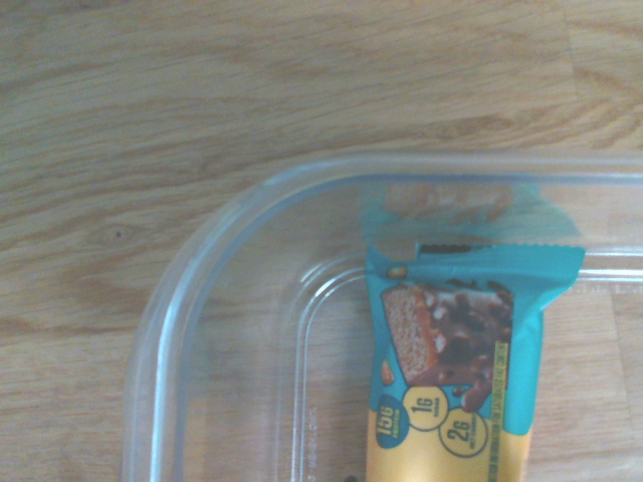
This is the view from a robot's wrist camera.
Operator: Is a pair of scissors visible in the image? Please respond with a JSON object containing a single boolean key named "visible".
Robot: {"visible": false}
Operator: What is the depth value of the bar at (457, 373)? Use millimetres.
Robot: 161 millimetres
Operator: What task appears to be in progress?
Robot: Placing or retrieving a snack bar
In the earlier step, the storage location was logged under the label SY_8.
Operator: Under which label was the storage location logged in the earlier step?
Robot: SY_8
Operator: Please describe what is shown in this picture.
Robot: A wrapped protein bar in teal and yellow packaging lies in a clear plastic container on a wood-grain surface.
